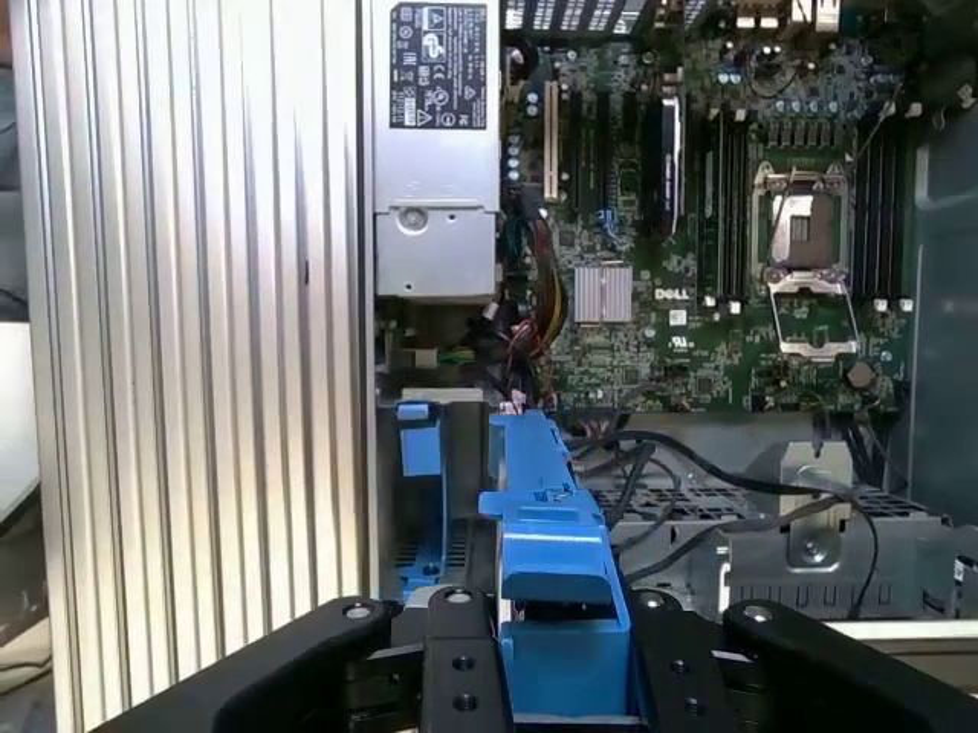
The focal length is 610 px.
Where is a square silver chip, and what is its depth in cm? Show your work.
Pixel: (602, 289)
Edge pixels: (603, 266), (603, 322)
Size in pixels = 322 - 266 = 56 px
Physical size ≈ 4.4 cm
Distance from the camera = focal length * physical size / size in pixels = 610 * 4.4 / 56 = 47.9 cm
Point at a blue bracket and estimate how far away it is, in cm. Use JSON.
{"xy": [558, 568], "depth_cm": 10.7}
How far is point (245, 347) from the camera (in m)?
0.497
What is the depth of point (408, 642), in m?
0.110
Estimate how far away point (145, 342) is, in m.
0.503
